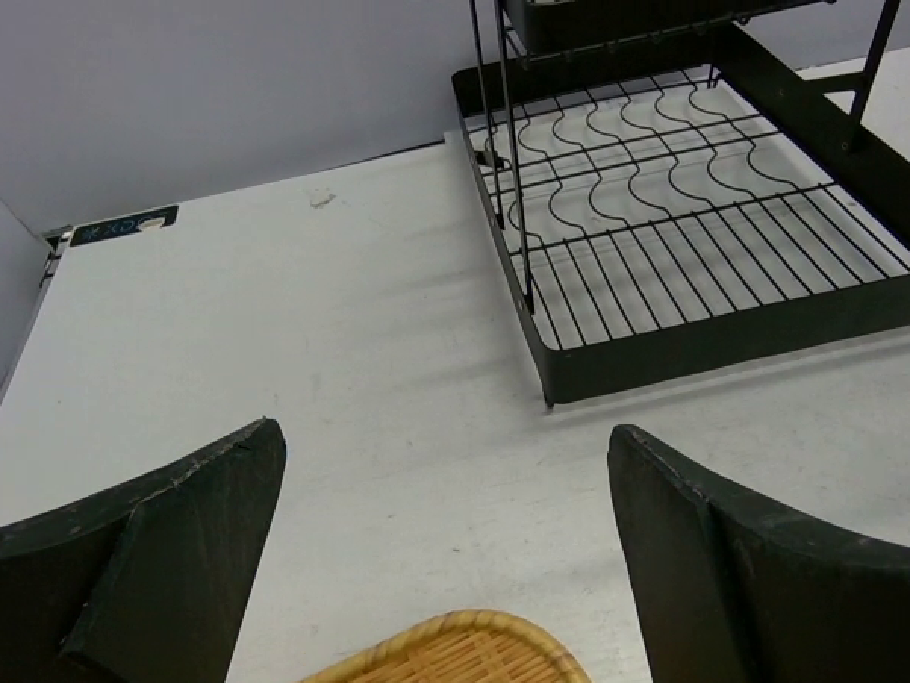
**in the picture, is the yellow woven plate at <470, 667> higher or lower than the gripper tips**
The yellow woven plate at <470, 667> is lower in the picture.

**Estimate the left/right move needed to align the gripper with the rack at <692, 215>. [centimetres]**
19 centimetres to the right to line up with the rack at <692, 215>.

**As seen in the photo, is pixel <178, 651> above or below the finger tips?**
In the photo, pixel <178, 651> is below the finger tips.

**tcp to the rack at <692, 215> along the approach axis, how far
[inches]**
Close to 12 inches.

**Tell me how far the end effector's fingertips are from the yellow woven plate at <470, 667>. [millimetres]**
Approximately 191 millimetres.

